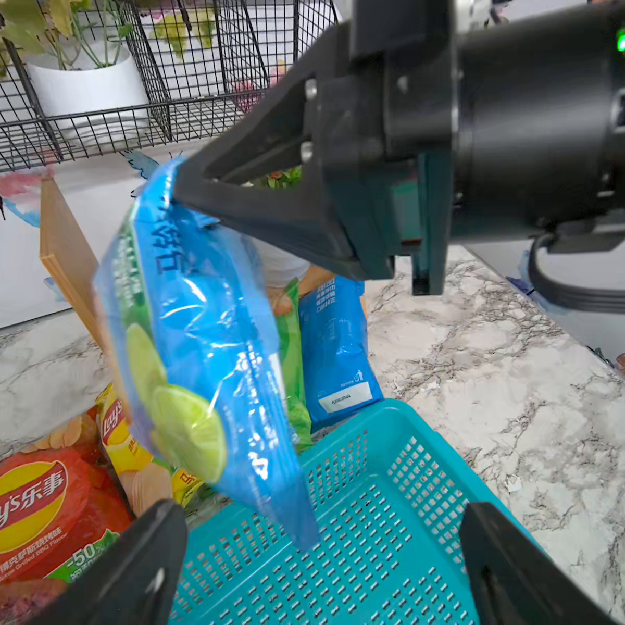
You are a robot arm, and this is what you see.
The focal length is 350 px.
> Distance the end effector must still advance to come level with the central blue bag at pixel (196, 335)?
5.3 cm.
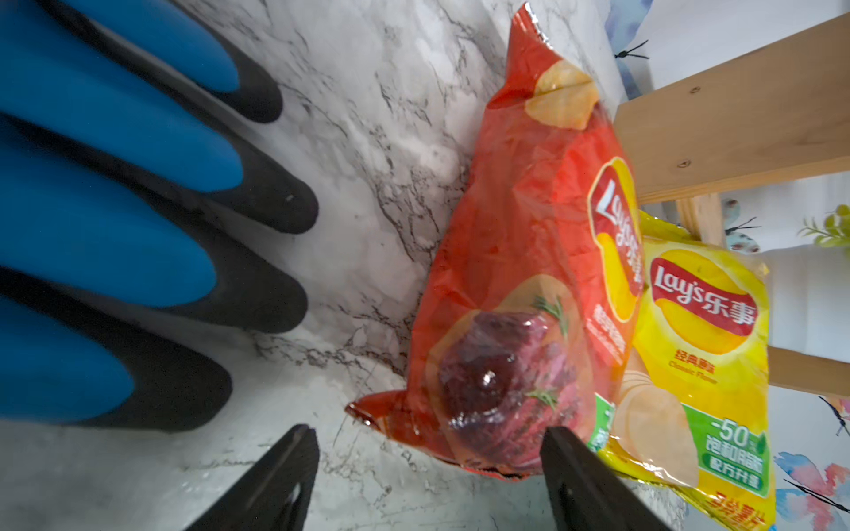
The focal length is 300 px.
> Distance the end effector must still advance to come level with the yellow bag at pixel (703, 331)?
9.4 cm.
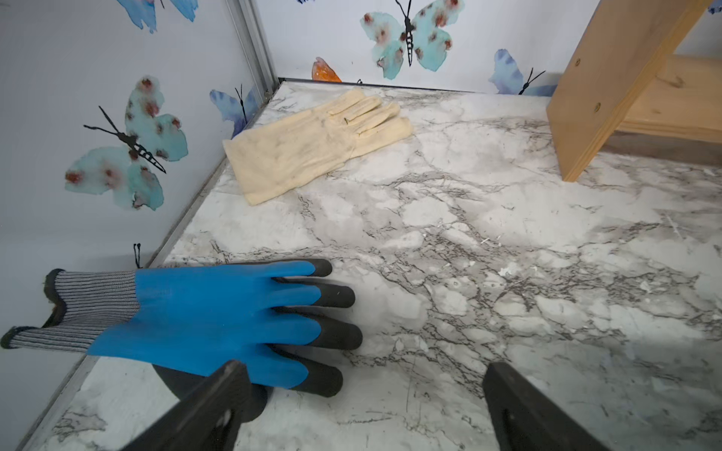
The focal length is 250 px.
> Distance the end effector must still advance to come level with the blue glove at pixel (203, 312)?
9.1 cm.
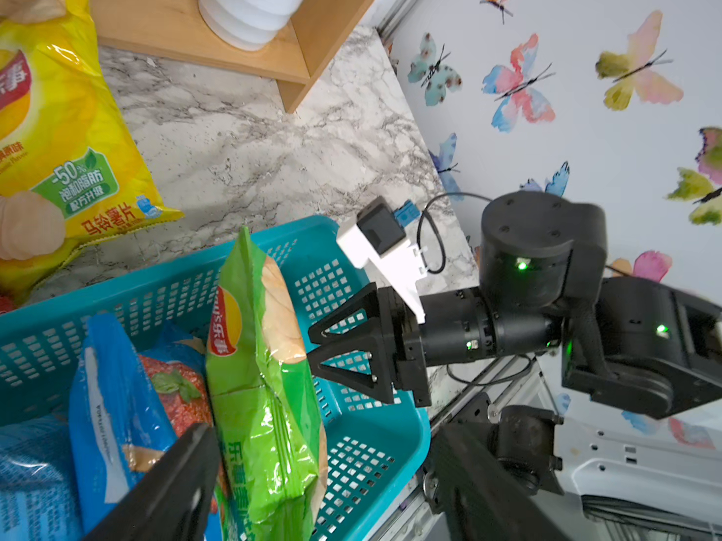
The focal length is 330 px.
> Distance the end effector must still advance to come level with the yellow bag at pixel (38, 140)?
18.4 cm.
